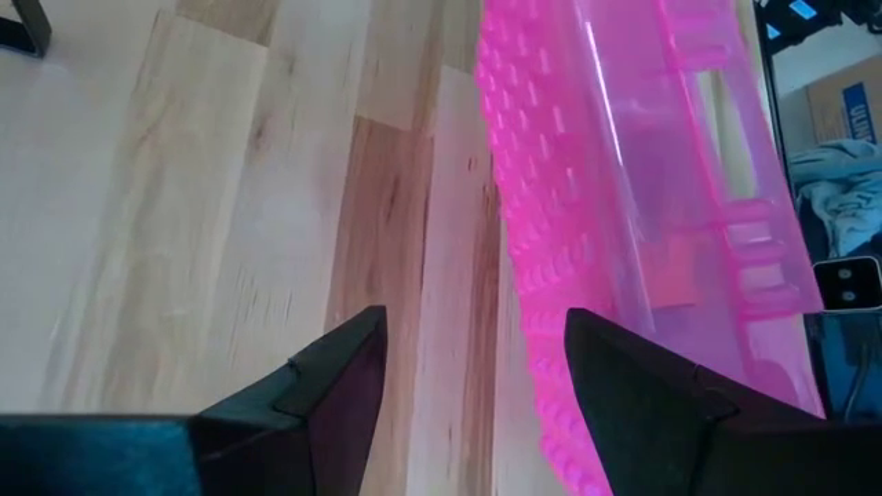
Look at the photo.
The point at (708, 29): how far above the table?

about 0.140 meters

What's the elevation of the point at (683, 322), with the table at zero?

about 0.131 meters

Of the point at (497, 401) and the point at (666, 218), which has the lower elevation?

the point at (497, 401)

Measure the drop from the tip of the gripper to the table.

about 0.103 meters

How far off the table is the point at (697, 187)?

about 0.135 meters

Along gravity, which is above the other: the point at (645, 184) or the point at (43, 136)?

the point at (645, 184)

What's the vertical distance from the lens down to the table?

about 0.196 meters

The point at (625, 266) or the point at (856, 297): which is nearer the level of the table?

the point at (856, 297)

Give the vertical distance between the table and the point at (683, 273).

about 0.132 meters

